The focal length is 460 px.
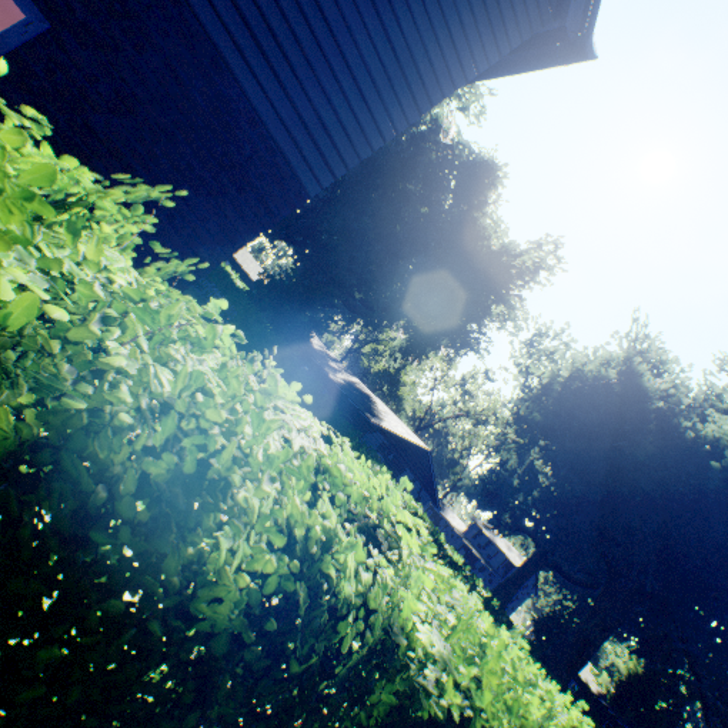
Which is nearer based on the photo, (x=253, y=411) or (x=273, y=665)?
(x=253, y=411)

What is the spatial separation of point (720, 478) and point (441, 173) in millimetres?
27577

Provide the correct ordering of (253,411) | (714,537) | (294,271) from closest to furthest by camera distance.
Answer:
(253,411) < (714,537) < (294,271)

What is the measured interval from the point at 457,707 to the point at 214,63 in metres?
4.79

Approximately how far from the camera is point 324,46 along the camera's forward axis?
4024mm

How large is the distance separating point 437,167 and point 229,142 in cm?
3472

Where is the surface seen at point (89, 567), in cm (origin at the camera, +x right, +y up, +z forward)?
(-101, -75, 177)

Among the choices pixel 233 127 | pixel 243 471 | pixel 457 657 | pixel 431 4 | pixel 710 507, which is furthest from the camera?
pixel 710 507

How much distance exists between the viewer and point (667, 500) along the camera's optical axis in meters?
23.7

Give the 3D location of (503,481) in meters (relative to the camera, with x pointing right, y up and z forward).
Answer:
(19.83, -16.49, 65.20)

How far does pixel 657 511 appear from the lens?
25.2 m

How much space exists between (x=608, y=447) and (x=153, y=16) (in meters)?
25.7

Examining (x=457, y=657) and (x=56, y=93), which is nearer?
(x=457, y=657)

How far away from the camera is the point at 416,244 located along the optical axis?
133 feet

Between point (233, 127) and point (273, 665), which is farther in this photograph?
point (233, 127)

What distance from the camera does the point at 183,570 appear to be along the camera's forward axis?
1413 millimetres

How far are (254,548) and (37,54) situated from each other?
12.9 ft

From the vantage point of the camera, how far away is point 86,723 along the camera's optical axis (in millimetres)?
1374

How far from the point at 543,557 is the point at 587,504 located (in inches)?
1621

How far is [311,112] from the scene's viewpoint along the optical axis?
4201 millimetres

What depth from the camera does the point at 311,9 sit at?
3.86 m

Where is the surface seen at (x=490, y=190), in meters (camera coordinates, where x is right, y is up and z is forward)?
(10.40, 14.25, 36.27)

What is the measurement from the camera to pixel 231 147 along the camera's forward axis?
13.3 feet
